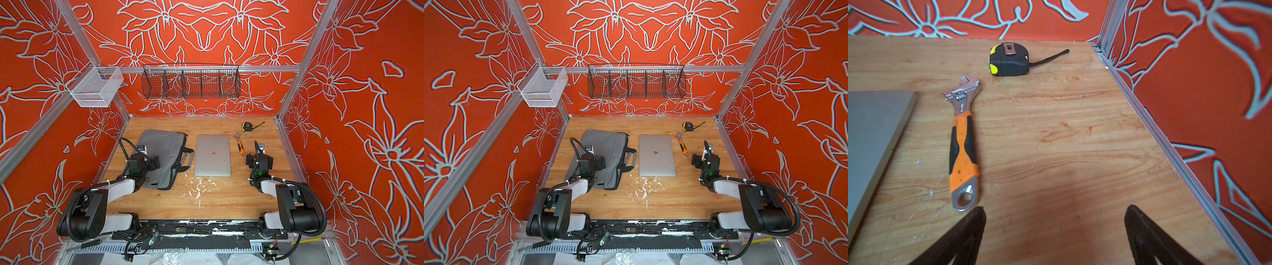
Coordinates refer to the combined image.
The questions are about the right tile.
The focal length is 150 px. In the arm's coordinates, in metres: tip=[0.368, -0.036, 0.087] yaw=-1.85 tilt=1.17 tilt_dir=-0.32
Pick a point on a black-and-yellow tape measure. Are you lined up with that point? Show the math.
Black-and-yellow tape measure: at (1008, 61)
Going straight down, the gripper lands at: (1049, 232)
Error right in the picture ~ -0.085 m
Error up in the picture ~ 0.236 m
Picture right, in the arm's axes = (cos(yaw), sin(yaw)) = (cos(-1.85), sin(-1.85)) = (-0.276, -0.961)
Picture up, in the arm's axes = (-sin(yaw), cos(yaw)) = (0.961, -0.276)
Move = error right * picture right + error up * picture up = -0.085 * (-0.276, -0.961) + 0.236 * (0.961, -0.276) = (0.250, 0.017) m
Goal = tip + move = (0.368, -0.036) + (0.250, 0.017) = (0.618, -0.019) m
Length of the move = sqrt(0.250**2 + 0.017**2) = 0.251 m
Lined up (within 0.02 m)? 0.251 >= 0.02, so no
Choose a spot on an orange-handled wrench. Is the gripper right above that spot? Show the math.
Orange-handled wrench: at (962, 146)
Going straight down, the gripper lands at: (1049, 232)
Error right in the picture ~ -0.108 m
Error up in the picture ~ 0.076 m
Picture right, in the arm's axes = (cos(yaw), sin(yaw)) = (cos(-1.85), sin(-1.85)) = (-0.276, -0.961)
Picture up, in the arm's axes = (-sin(yaw), cos(yaw)) = (0.961, -0.276)
Move = error right * picture right + error up * picture up = -0.108 * (-0.276, -0.961) + 0.076 * (0.961, -0.276) = (0.103, 0.083) m
Goal = tip + move = (0.368, -0.036) + (0.103, 0.083) = (0.471, 0.047) m
Length of the move = sqrt(0.103**2 + 0.083**2) = 0.132 m
Lined up (within 0.02 m)? 0.132 >= 0.02, so no
